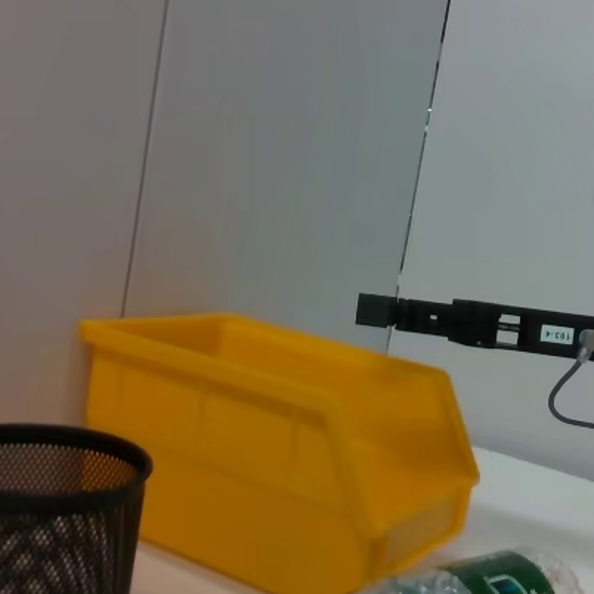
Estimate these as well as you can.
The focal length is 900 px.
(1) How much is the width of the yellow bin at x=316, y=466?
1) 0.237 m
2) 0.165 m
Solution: 1
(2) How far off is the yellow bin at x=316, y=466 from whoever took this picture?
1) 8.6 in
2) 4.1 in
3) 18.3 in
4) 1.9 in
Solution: 3
